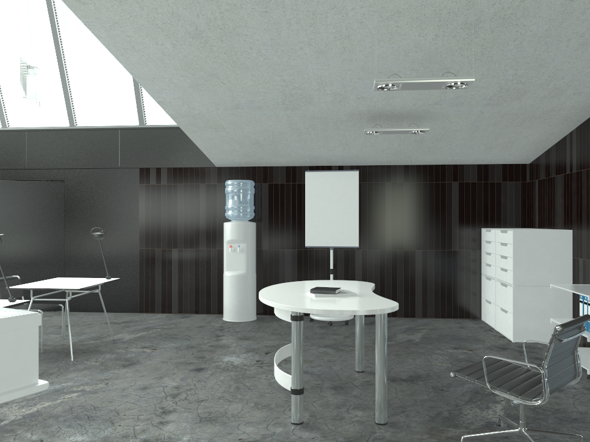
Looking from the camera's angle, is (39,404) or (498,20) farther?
(39,404)

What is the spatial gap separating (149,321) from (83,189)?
2117mm

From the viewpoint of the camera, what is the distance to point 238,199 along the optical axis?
266 inches

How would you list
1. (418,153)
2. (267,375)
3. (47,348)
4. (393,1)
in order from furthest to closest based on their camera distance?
(418,153), (47,348), (267,375), (393,1)

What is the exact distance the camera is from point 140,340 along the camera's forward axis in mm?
5689

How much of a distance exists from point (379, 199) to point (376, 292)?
1.22m

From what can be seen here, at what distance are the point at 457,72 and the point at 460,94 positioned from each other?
1.56 feet

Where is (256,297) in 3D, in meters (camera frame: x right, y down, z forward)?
(-0.51, 1.02, 7.19)

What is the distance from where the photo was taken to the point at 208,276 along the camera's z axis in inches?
285

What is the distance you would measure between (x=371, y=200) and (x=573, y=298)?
2610 millimetres

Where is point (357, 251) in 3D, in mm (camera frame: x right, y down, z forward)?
(811, 398, 7059)

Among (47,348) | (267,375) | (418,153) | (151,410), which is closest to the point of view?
(151,410)

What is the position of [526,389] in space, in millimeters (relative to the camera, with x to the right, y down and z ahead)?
(1223, 894, 2871)

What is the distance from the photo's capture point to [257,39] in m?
3.78

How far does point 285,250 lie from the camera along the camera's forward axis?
7.14 m

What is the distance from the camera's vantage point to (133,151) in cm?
735

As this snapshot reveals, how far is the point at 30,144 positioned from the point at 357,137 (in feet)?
15.2

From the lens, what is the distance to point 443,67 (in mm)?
4176

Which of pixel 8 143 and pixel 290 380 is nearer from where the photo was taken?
pixel 290 380

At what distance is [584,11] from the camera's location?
337 cm

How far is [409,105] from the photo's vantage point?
195 inches

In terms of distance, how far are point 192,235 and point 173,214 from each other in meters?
0.38
